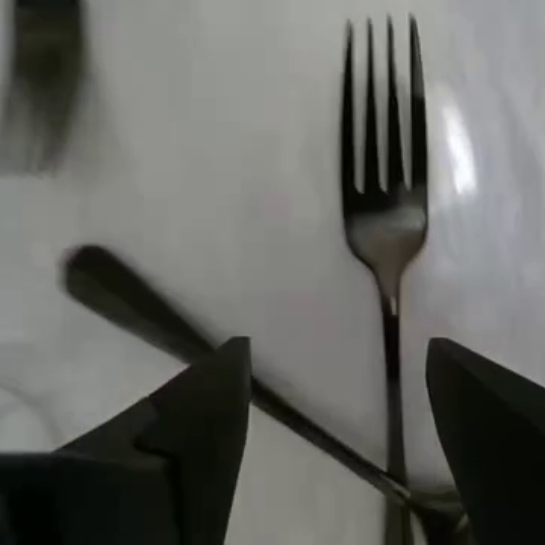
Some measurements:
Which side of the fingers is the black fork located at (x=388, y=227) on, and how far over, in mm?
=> Roughly 17 mm to the right.
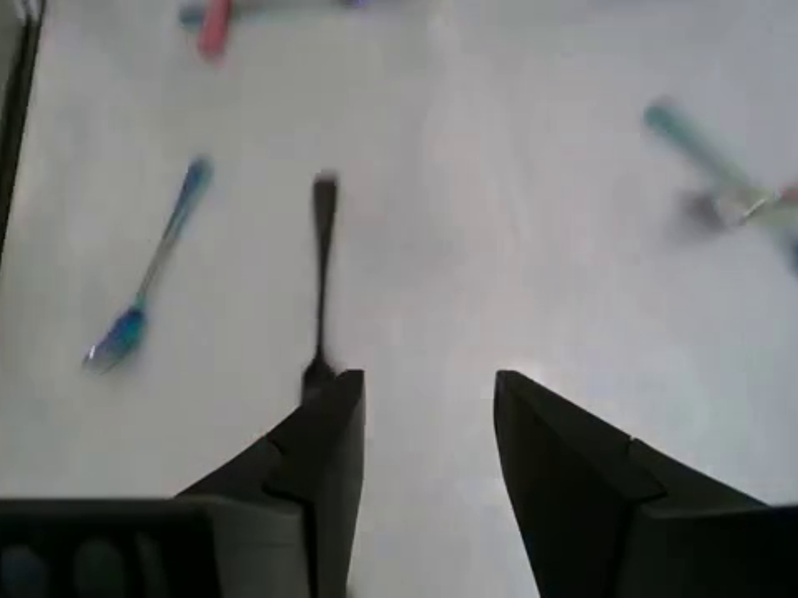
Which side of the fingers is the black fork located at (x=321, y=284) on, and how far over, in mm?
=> Roughly 55 mm to the left.
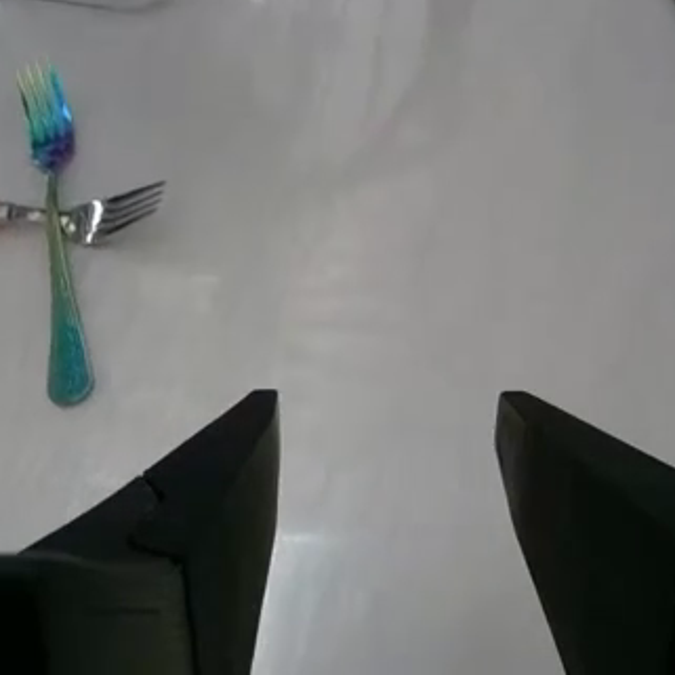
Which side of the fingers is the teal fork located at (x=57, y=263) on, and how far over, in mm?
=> Roughly 127 mm to the left.
